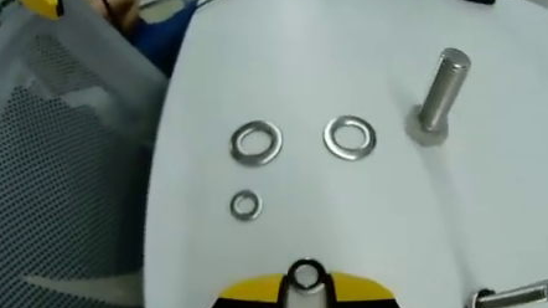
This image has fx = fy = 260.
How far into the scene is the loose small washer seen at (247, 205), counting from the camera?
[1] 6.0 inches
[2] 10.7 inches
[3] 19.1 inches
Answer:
[1]
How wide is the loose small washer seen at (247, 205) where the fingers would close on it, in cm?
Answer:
2.0 centimeters
